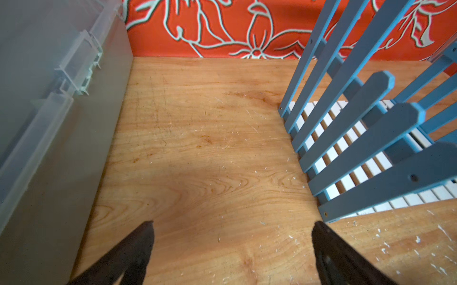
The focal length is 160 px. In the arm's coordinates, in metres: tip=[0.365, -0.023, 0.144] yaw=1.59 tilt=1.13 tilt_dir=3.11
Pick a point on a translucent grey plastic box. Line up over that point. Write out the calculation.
Translucent grey plastic box: at (49, 147)
Where the gripper would land: (219, 249)
Offset right in the picture ≈ -0.152 m
Offset up in the picture ≈ 0.057 m
Picture right, in the arm's axes = (cos(yaw), sin(yaw)) = (cos(1.59), sin(1.59)) = (-0.019, 1.000)
Picture up, in the arm's axes = (-sin(yaw), cos(yaw)) = (-1.000, -0.019)
Move = offset right × picture right + offset up × picture up = -0.152 × (-0.019, 1.000) + 0.057 × (-1.000, -0.019) = (-0.054, -0.153) m
Goal = tip + move = (0.365, -0.023) + (-0.054, -0.153) = (0.311, -0.176) m
Distance to move = √((-0.054)² + (-0.153)²) = 0.162 m
Lined up to begin with (within 0.02 m)? 0.162 ≥ 0.02, so no
